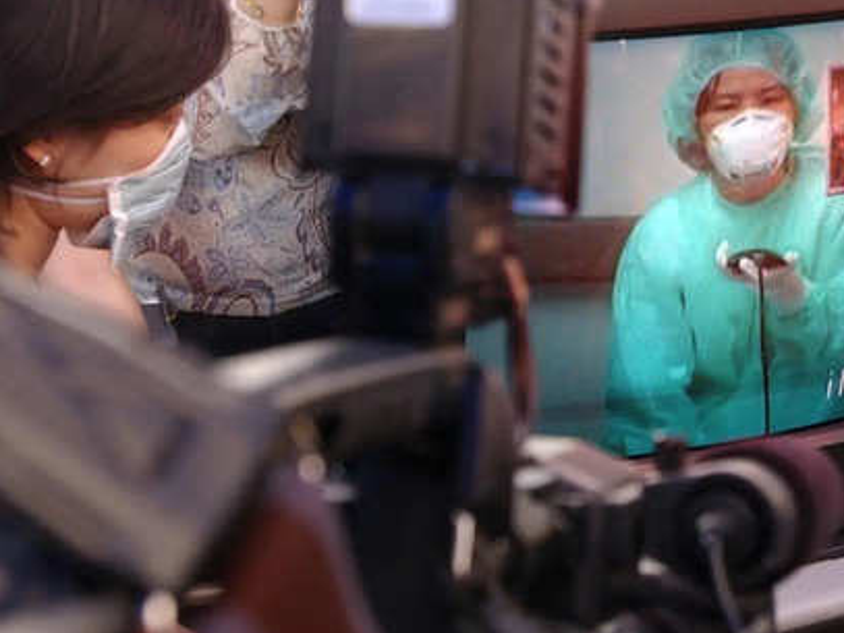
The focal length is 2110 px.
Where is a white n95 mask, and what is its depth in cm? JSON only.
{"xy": [125, 198], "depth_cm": 178.9}
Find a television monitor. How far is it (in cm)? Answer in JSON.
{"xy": [793, 212], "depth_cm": 178.3}
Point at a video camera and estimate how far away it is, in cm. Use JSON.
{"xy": [453, 426], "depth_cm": 106.8}
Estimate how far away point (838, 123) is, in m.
1.79
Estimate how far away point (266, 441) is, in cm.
95.9
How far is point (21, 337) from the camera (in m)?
0.97
